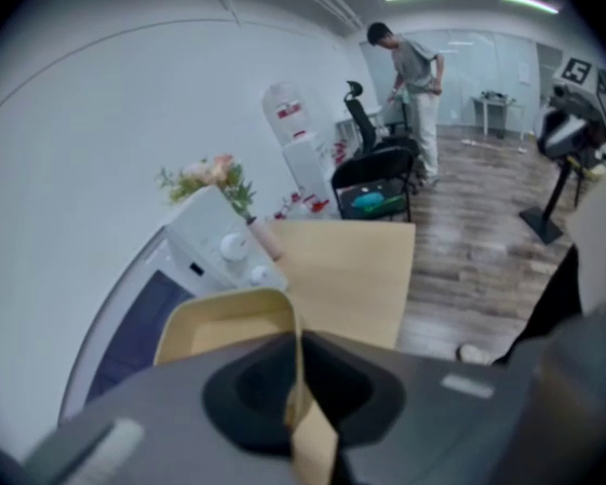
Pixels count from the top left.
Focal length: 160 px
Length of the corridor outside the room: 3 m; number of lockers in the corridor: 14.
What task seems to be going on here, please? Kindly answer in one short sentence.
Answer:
The gripper seems to be handling a light tan, open container near a wooden table.
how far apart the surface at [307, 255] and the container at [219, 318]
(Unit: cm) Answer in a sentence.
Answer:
The surface at [307, 255] and the container at [219, 318] are 26.6 cm apart.
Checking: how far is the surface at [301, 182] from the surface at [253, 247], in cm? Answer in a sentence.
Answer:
The direct distance between the surface at [301, 182] and the surface at [253, 247] works out to 131.6 cm.
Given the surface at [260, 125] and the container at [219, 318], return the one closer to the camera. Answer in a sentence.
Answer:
When the surface at [260, 125] and the container at [219, 318] are compared by distance to the camera, the closer is the container at [219, 318].
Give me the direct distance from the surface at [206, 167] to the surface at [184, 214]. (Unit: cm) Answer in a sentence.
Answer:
The surface at [184, 214] lies at a distance from the surface at [206, 167] of about 17.1 cm.
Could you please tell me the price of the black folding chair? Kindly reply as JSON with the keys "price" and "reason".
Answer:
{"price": null, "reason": "The price can't be told from the photo."}
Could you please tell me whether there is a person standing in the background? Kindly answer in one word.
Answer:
Yes
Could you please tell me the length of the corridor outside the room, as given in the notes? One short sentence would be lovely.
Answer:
The corridor outside the room is given as 3 m long.
